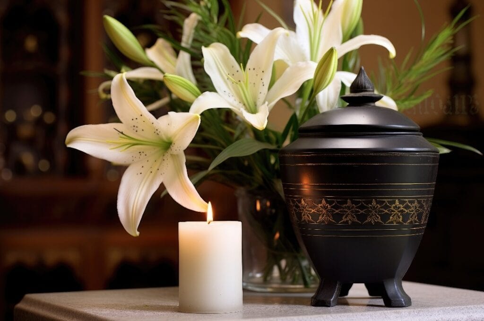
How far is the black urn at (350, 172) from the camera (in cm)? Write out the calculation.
Edge pixels: (362, 67), (357, 284)
Real span ≈ 24.1 cm
Span in pixels = √((362 - 357)² + (284 - 67)²) = 217 px
Focal length ≈ 1330 px
Depth = focal length · real span / span in pixels = 1330 · 24.1 / 217 = 147.7 cm
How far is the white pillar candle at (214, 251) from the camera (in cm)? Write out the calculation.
Edge pixels: (209, 202), (210, 313)
Real span ≈ 12.3 cm
Span in pixels = √((210 - 209)² + (313 - 202)²) = 111 px
Depth = focal length · real span / span in pixels = 1330 · 12.3 / 111 = 147.4 cm
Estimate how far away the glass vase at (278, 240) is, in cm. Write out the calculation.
Edge pixels: (276, 193), (276, 292)
Real span ≈ 12.5 cm
Span in pixels = 292 - 193 = 99 px
Depth = focal length · real span / span in pixels = 1330 · 12.5 / 99 = 167.9 cm
